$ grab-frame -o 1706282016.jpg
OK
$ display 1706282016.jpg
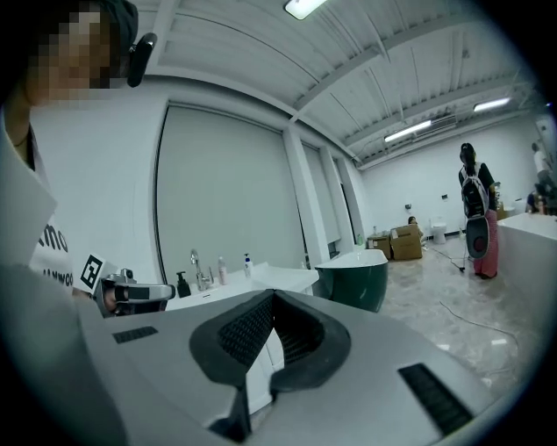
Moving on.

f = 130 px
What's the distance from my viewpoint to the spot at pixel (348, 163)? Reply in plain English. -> I'd estimate 3.04 meters.
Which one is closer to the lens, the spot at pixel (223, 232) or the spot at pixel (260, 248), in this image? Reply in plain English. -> The spot at pixel (223, 232).
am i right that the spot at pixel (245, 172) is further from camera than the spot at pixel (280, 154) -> No.
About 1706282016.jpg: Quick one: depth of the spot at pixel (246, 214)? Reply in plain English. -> Close to 1.25 meters.
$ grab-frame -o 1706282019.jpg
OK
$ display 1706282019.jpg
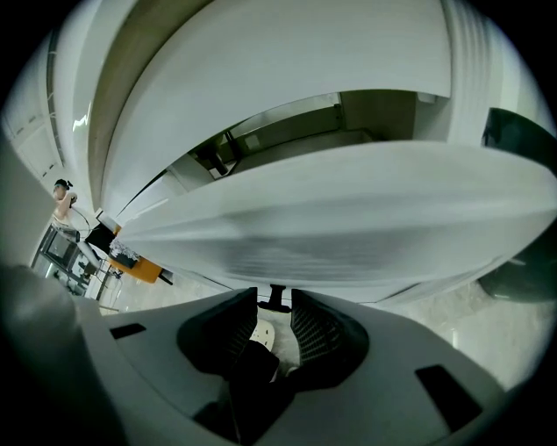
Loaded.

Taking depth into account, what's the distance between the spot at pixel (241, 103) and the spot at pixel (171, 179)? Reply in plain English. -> They're about 0.15 meters apart.
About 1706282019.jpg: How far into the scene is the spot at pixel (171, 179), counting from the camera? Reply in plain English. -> Roughly 0.15 meters.
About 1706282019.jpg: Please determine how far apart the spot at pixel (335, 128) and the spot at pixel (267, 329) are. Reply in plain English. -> Best guess: 0.86 meters.
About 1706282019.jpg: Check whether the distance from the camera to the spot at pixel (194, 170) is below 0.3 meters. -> Yes.
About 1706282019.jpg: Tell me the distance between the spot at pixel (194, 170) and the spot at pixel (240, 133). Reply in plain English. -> 0.39 meters
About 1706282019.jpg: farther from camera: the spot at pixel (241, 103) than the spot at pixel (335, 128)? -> No.
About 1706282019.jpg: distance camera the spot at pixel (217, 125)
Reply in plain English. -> Maybe 0.08 meters.
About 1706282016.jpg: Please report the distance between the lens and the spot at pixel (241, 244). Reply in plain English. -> Looks like 1.16 meters.
